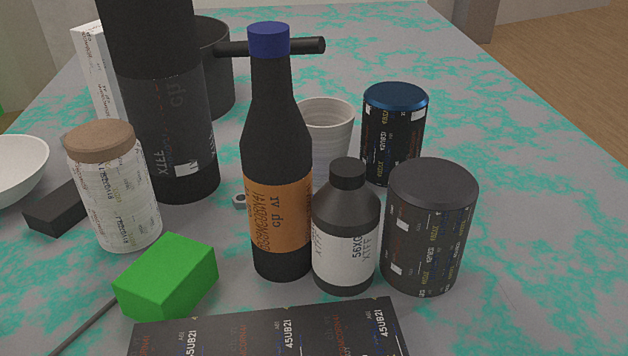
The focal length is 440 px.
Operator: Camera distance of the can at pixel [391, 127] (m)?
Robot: 0.490 m.
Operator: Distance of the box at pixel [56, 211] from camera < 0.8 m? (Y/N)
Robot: Y.
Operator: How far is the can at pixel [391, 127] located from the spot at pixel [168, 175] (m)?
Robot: 0.252 m.
